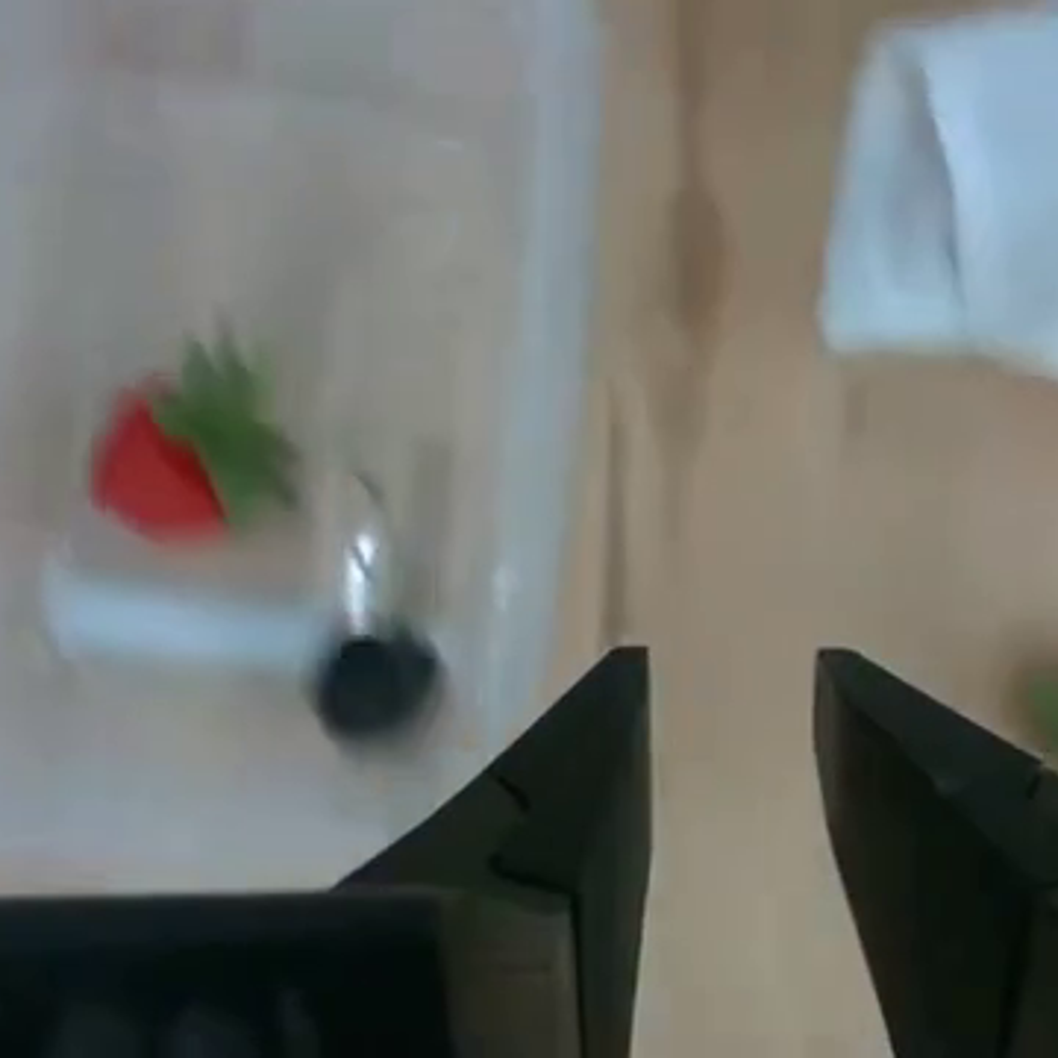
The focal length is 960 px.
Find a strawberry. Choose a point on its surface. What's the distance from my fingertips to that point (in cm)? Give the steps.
Where the fingertips would meet: at (759, 690), depth: about 10.9 cm
Strawberry: at (189, 471), depth: about 18.8 cm
Forward = object depth - fingertip depth = 18.8 - 10.9 = 7.9 cm
Right of the fingertips: about -10.4 cm
Down from the fingertips: about -2.9 cm
Distance = sqrt(forward^2 + right^2 + down^2) = sqrt(7.9^2 + (-10.4)^2 + (-2.9)^2) = 13.4 cm
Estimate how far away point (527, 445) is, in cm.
21.1
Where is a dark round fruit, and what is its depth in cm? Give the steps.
Pixel: (380, 671)
Edges: (318, 684), (433, 684)
Size in the image = 433 - 318 = 115 px
Physical size: about 2.2 cm
Distance = focal length * physical size / size in the image = 960 * 2.2 / 115 = 18.4 cm
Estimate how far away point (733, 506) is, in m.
0.215
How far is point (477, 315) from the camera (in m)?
0.212
